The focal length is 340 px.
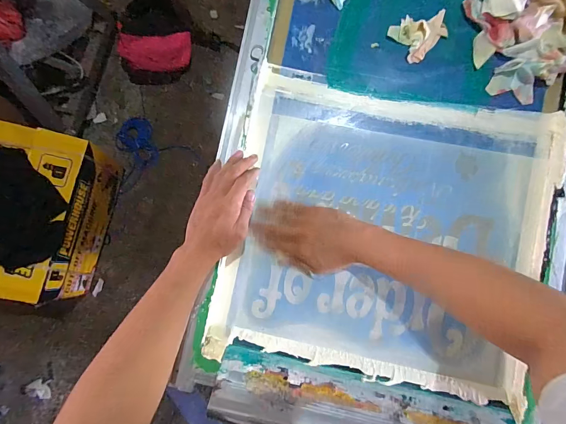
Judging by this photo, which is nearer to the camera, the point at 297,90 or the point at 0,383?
the point at 297,90

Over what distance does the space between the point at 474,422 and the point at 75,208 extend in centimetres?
119.6

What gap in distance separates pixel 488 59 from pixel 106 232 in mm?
1447

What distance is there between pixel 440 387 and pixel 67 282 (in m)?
1.212

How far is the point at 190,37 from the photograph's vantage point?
1585 mm

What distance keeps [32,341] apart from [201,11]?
169.5 cm

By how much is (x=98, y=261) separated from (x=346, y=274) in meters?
1.281

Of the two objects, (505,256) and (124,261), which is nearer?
(505,256)

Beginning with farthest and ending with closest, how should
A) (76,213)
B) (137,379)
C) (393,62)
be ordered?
(76,213) → (393,62) → (137,379)

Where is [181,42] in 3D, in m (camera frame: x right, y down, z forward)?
(-0.470, -0.792, 1.570)

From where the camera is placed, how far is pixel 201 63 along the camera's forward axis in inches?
63.97

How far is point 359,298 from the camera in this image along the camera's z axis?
0.514 m

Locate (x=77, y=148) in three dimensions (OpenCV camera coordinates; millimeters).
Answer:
(-668, -208, 1098)

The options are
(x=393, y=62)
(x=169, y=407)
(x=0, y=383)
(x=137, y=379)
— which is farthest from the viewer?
(x=0, y=383)

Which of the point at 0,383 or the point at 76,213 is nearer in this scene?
the point at 76,213

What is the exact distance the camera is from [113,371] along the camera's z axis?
1.109ft

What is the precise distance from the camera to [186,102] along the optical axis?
1.619 metres

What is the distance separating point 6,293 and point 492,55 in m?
1.382

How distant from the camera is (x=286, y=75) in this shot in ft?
1.790

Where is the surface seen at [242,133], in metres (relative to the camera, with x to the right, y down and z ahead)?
(-0.063, -0.120, 0.516)

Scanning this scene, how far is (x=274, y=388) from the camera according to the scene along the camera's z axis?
453 mm

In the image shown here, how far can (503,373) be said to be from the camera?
19.56 inches

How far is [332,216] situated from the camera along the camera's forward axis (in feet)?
1.596
